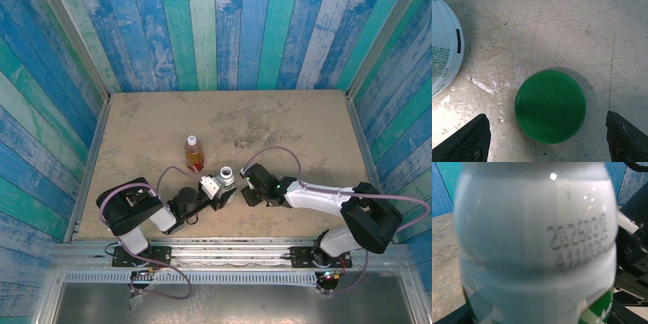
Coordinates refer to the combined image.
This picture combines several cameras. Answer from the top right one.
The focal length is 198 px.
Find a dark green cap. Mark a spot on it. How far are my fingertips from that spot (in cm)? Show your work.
Where the fingertips would meet: pixel (548, 124), depth ≈ 9.6 cm
Dark green cap: pixel (550, 106), depth ≈ 11.0 cm
Ahead = object depth - fingertip depth = 11.0 - 9.6 = 1.4 cm
Right of the fingertips ≈ 0.2 cm
Down from the fingertips ≈ -0.5 cm
Total distance = √(ahead² + right² + down²) = √(1.4² + 0.2² + (-0.5)²) = 1.5 cm
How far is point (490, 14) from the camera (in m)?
0.121
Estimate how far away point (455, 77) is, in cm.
11.8
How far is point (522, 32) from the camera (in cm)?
12.0
